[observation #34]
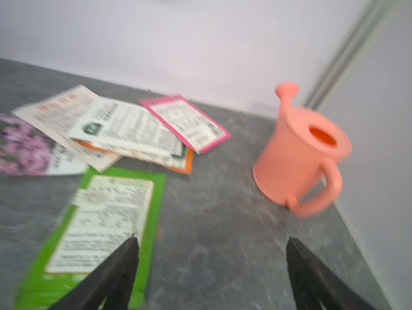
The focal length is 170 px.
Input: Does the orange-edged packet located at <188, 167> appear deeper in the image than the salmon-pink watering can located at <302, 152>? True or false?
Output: true
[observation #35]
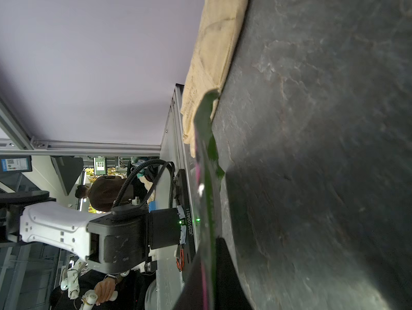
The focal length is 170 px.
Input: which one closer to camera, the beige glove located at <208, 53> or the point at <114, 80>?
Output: the beige glove located at <208, 53>
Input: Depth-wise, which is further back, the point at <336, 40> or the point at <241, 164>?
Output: the point at <241, 164>
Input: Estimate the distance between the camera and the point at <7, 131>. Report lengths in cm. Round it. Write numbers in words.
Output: forty-six centimetres
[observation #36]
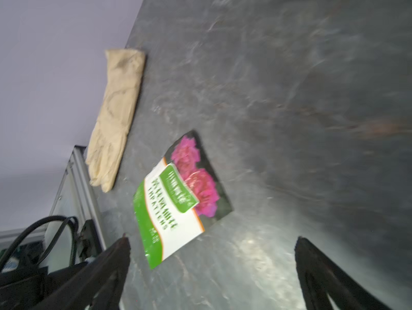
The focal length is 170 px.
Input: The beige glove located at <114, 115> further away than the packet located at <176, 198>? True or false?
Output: true
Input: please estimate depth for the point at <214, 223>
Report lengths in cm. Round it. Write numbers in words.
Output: eighteen centimetres
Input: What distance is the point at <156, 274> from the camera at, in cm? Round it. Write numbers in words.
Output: twenty-two centimetres
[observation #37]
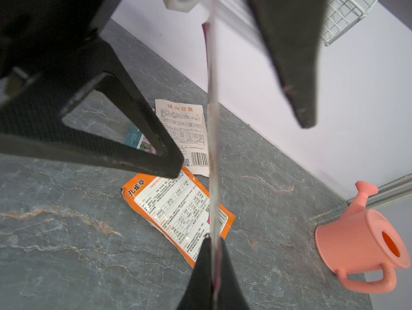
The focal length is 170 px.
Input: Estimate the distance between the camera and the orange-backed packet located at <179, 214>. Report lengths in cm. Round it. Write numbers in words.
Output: twenty-eight centimetres
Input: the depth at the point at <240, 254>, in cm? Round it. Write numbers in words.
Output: thirty centimetres
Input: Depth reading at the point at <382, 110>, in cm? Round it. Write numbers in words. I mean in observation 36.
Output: eleven centimetres
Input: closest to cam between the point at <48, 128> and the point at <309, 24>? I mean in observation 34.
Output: the point at <48, 128>
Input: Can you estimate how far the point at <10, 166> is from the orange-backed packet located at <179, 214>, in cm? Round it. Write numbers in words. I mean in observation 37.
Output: twenty-two centimetres
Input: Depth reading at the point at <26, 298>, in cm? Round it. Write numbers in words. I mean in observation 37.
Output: seventeen centimetres
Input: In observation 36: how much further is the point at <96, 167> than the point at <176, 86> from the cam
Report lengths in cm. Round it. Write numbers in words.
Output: eleven centimetres
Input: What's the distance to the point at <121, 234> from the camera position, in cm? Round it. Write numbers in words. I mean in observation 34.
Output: twenty centimetres
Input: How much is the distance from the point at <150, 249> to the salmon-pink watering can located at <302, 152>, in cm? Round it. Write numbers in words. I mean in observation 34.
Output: twenty-two centimetres
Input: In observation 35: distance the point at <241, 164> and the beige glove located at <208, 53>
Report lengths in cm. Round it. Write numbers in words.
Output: thirteen centimetres
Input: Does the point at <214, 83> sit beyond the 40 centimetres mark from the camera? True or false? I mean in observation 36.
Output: false
